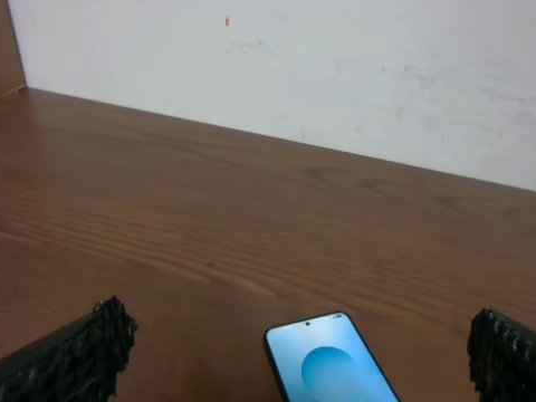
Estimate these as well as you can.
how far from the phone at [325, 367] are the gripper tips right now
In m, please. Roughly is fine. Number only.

0.18

